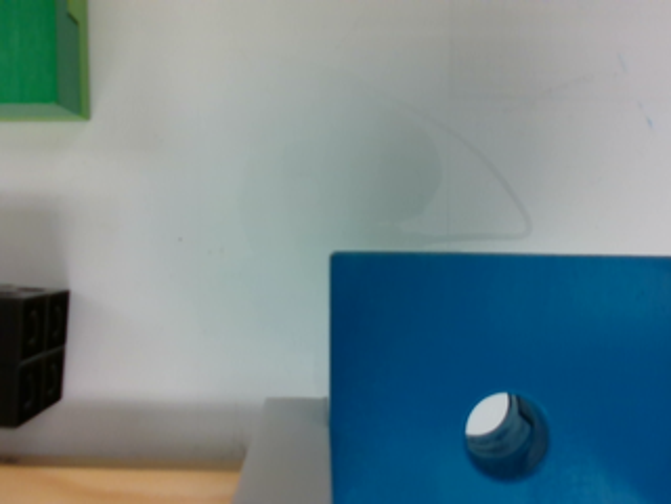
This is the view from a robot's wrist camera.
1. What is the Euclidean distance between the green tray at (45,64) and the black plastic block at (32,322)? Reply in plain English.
roughly 7.7 cm
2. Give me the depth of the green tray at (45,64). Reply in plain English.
Around 19.3 cm.
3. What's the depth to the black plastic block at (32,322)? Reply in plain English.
Roughly 19.6 cm.
